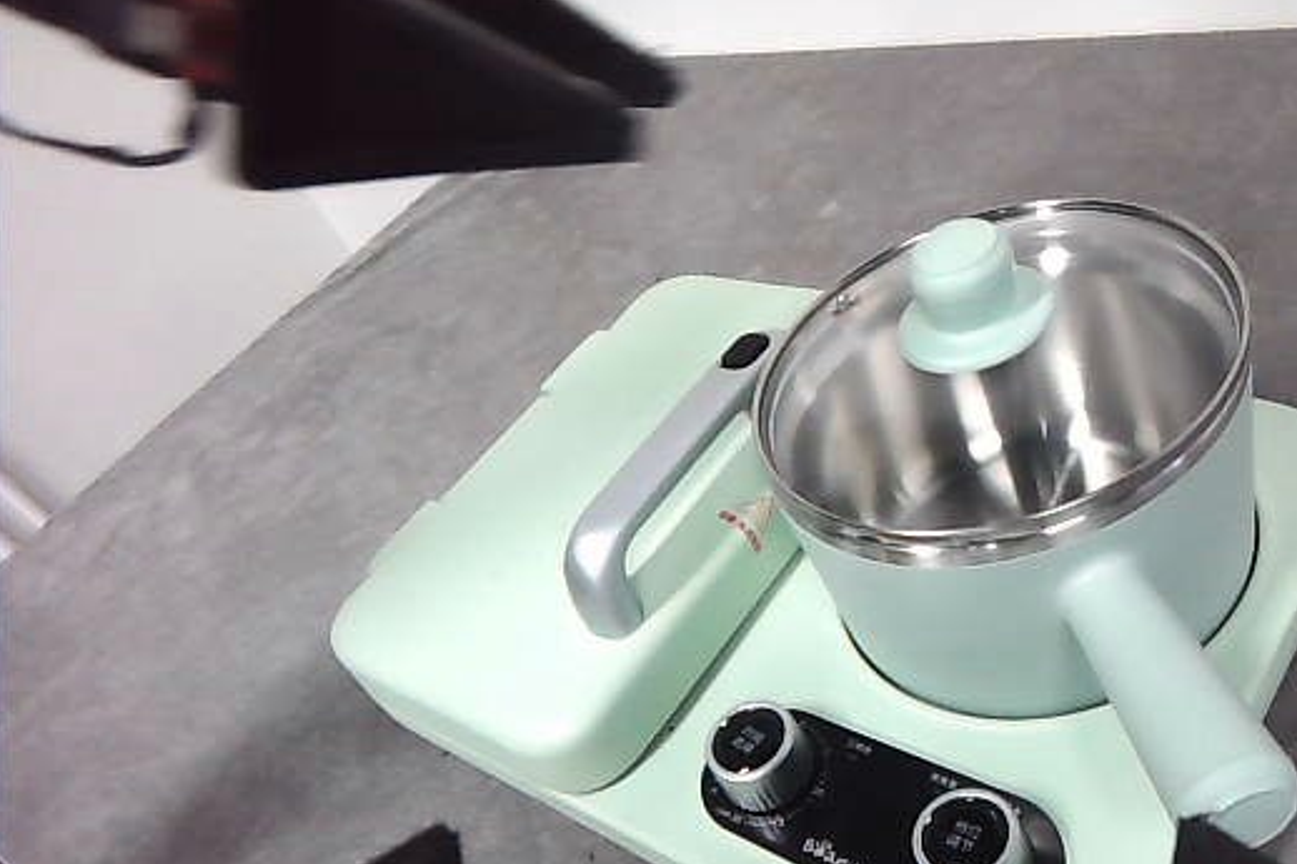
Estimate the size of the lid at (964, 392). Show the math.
Actual size ≈ 15.2 cm
Opposite edges: (763, 447), (1246, 317)
Size in pixels = √((1246 − 763)² + (447 − 317)²) = 500 px
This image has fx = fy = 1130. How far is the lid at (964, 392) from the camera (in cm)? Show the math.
Distance from the camera = focal length × actual size / size in pixels = 1130 × 15.2 / 500 = 34.4 cm
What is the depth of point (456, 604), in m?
0.46
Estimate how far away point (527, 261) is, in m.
0.83
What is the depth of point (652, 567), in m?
0.41
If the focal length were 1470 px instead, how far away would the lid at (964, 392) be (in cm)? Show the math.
Distance from the camera = focal length × actual size / size in pixels = 1470 × 15.2 / 500 = 44.7 cm
